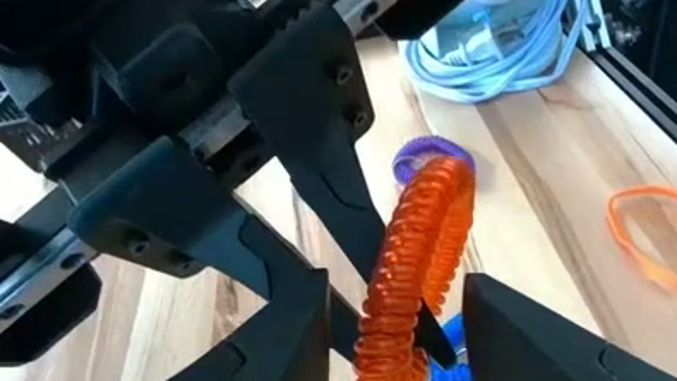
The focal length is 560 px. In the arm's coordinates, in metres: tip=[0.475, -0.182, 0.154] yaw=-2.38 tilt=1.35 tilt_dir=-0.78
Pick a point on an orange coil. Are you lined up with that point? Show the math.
Orange coil: at (432, 218)
Going straight down, the gripper lands at: (397, 305)
Error right in the image ≈ 0.009 m
Error up in the image ≈ 0.008 m
Image right, in the arm's axes = (cos(yaw), sin(yaw)) = (cos(-2.38), sin(-2.38)) = (-0.724, -0.690)
Image up, in the arm's axes = (-sin(yaw), cos(yaw)) = (0.690, -0.724)
Move = error right * image right + error up * image up = 0.009 * (-0.724, -0.690) + 0.008 * (0.690, -0.724) = (-0.001, -0.012) m
Target = tip + move = (0.475, -0.182) + (-0.001, -0.012) = (0.474, -0.194) m
Distance to move = sqrt((-0.001)^2 + (-0.012)^2) = 0.012 m
Lined up (within 0.02 m)? 0.012 < 0.02, so yes
